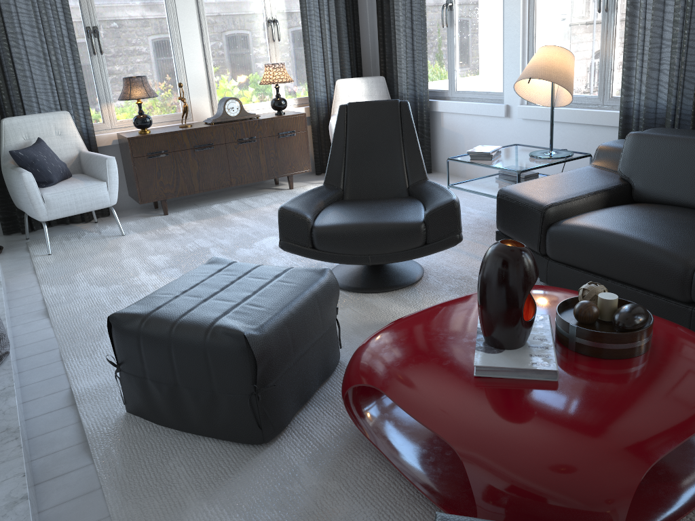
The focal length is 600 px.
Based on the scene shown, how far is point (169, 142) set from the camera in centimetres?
433

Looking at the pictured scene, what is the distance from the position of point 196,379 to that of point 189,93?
138 inches

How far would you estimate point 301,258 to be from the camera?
3.33 meters

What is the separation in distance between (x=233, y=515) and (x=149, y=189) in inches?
126

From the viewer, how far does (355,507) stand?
152cm

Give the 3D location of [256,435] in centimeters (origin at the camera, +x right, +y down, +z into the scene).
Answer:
(-27, 59, 177)

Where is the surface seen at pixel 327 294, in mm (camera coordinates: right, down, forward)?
(-68, 197, 2057)

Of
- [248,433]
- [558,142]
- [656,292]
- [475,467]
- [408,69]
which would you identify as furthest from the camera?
[408,69]

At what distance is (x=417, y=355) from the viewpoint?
164 cm

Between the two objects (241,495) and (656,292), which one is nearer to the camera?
(241,495)

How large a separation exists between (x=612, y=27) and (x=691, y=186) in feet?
4.66

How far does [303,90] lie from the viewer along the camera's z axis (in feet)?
17.5

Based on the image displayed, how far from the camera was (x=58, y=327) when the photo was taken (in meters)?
2.70

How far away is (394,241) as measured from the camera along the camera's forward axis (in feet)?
8.63

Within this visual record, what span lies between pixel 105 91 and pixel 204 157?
0.88 m

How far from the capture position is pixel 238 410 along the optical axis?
1750 millimetres

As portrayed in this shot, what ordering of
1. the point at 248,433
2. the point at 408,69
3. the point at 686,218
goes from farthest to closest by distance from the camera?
the point at 408,69, the point at 686,218, the point at 248,433

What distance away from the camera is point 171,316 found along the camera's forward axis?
183 centimetres

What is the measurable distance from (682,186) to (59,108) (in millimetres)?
3893

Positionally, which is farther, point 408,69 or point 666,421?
point 408,69

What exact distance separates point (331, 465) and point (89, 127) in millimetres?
3540

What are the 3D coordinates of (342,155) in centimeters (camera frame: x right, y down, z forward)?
(-3, -43, 315)

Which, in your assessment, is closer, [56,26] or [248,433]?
[248,433]
